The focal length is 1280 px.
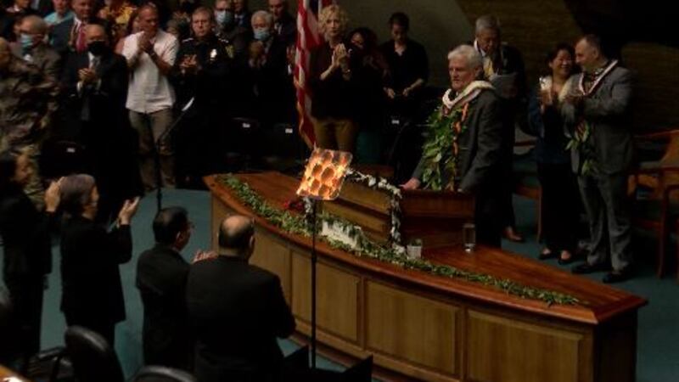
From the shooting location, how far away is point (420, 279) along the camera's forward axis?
6.83 meters

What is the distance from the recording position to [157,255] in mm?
6266

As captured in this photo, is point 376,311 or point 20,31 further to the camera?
point 20,31

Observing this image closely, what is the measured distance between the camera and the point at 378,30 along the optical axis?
1314 centimetres

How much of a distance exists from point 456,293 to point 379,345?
2.44 ft

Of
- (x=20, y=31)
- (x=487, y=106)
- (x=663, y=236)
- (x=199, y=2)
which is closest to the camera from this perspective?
(x=487, y=106)

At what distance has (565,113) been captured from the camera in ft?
28.9

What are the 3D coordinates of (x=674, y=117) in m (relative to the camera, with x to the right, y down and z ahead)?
(2.86, -0.63, 10.96)

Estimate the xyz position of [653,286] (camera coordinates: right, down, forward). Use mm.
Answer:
(2153, 655, 8812)

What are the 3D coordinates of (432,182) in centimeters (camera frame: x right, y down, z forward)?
(57, -5, 782)

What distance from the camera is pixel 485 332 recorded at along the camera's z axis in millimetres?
6621

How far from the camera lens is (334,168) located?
6.87 m

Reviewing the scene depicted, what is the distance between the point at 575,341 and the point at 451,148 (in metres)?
1.79

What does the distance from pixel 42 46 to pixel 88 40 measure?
1.27 ft

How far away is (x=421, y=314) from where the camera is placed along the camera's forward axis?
6.89 meters

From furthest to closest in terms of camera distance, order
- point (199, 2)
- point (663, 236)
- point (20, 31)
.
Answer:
point (199, 2) > point (20, 31) > point (663, 236)

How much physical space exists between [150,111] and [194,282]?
229 inches

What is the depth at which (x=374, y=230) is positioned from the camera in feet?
24.5

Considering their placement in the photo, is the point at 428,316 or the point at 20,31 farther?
the point at 20,31

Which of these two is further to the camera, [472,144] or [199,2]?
[199,2]

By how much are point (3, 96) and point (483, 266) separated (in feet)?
15.2

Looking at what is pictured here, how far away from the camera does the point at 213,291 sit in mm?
5617

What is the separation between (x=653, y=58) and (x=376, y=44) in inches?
90.4
